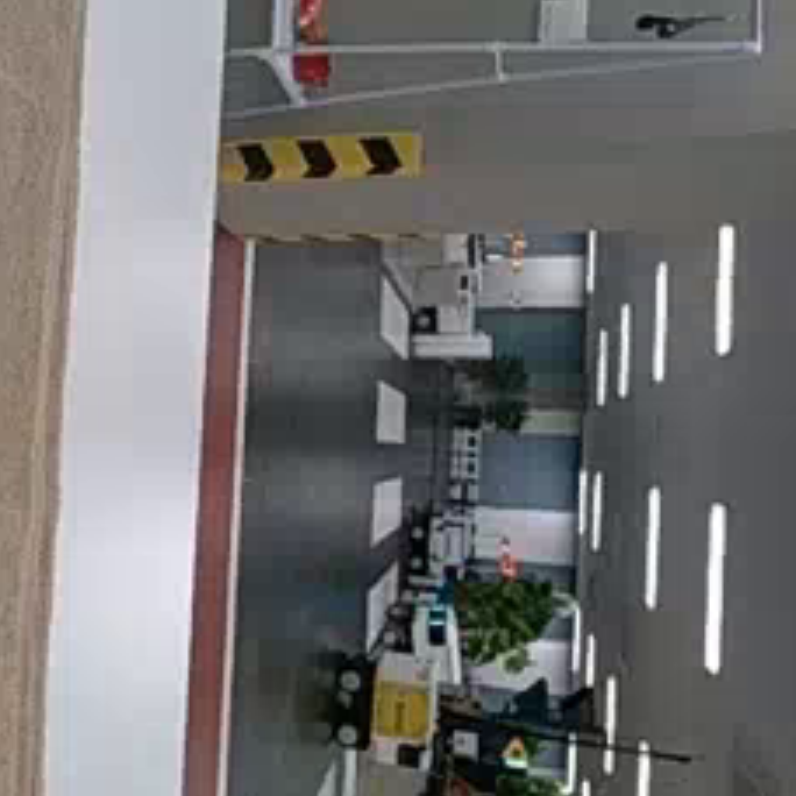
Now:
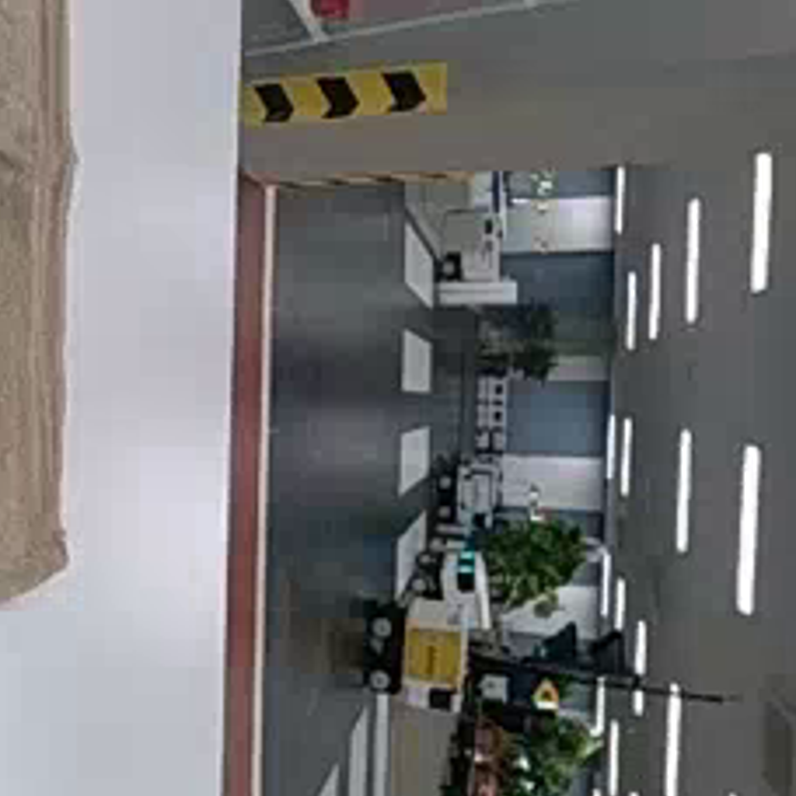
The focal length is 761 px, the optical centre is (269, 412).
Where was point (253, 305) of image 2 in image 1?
[230, 354]
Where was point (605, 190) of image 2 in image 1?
[578, 249]
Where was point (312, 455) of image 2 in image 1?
[285, 503]
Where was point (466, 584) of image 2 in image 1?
[437, 638]
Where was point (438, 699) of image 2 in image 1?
[407, 756]
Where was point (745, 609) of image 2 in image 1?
[712, 667]
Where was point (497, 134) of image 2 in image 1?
[471, 198]
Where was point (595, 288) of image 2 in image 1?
[567, 344]
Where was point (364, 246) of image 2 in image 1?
[341, 298]
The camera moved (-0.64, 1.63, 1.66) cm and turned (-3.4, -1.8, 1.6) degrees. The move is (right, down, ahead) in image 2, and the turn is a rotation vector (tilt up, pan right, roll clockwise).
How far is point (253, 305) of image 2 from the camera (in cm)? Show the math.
Same point in image 1: (230, 354)
Lens distortion: small
With the camera's turn undone = (230, 354) rotated by (3.4, 1.8, -1.6) degrees = (252, 309)
Disparity in y = 309 - 305 = 4 px, too small to triangulate
Depth by eye ≈ 307.6 cm
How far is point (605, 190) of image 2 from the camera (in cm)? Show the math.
Same point in image 1: (578, 249)
Lens distortion: small
With the camera's turn undone = (578, 249) rotated by (3.4, 1.8, -1.6) degrees = (606, 189)
Disparity in x = 606 - 605 = 1 px, too small to triangulate
Depth by eye ≈ 1108.3 cm
